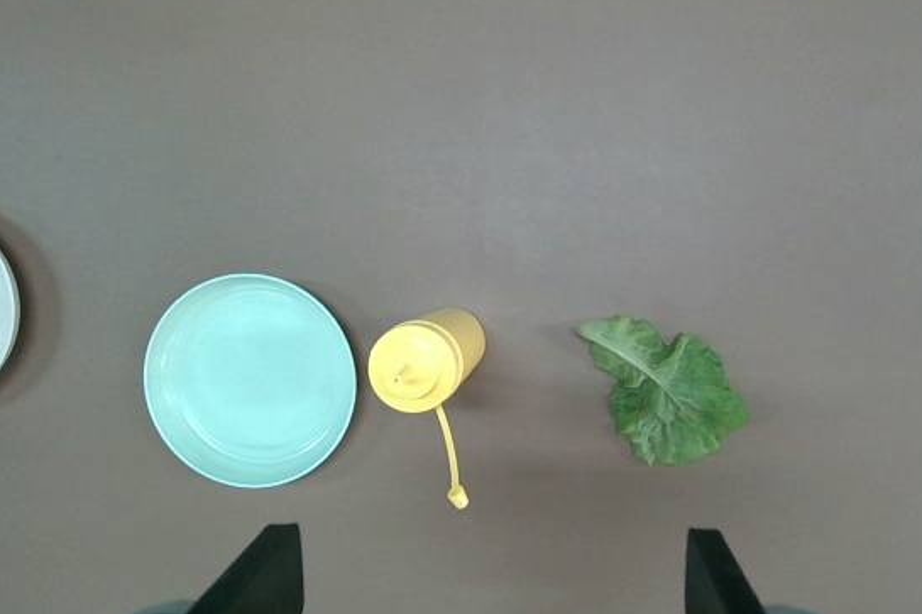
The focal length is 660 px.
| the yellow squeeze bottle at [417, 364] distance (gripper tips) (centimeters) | 29.2 |
